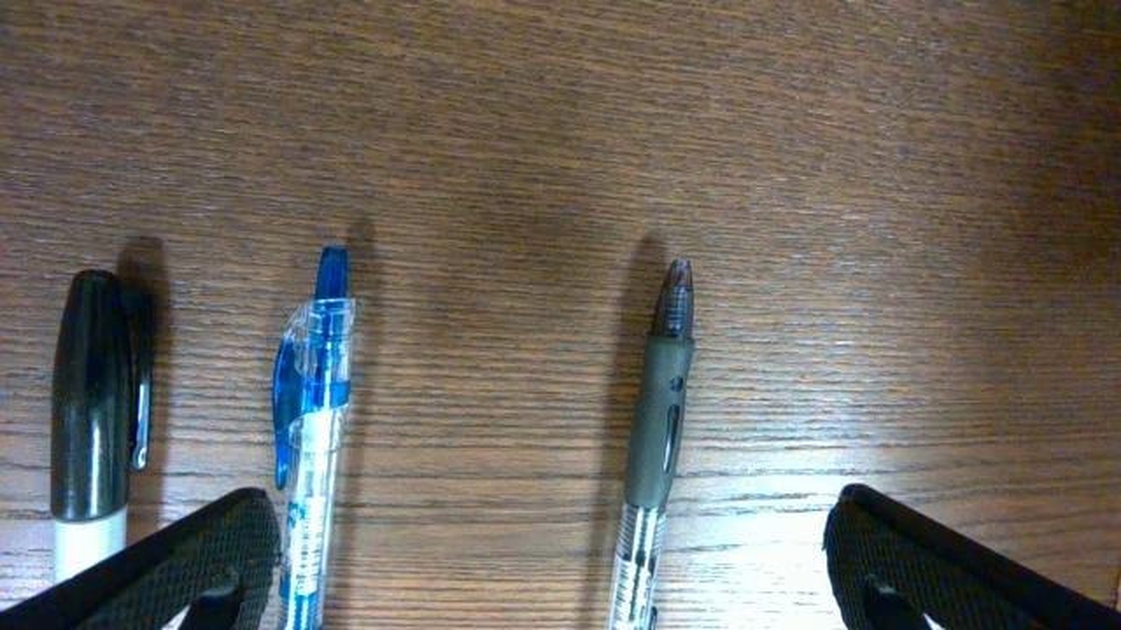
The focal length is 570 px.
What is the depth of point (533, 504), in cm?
13.8
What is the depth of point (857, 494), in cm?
8.8
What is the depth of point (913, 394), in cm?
14.4
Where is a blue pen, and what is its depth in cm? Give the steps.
Position in the image: (314, 436)
Edges: (274, 436), (342, 441)
Size in pixels = sqrt((342 - 274)**2 + (441 - 436)**2) = 68 px
Actual size ~ 1.4 cm
Distance = focal length * actual size / size in pixels = 570 * 1.4 / 68 = 11.7 cm
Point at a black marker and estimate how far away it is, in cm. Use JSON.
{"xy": [88, 403], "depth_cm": 11.0}
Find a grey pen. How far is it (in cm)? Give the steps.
Position in the image: (662, 403)
Edges: (627, 441), (678, 448)
Size in pixels = sqrt((678 - 627)**2 + (448 - 441)**2) = 51 px
Actual size ~ 1.1 cm
Distance = focal length * actual size / size in pixels = 570 * 1.1 / 51 = 12.3 cm
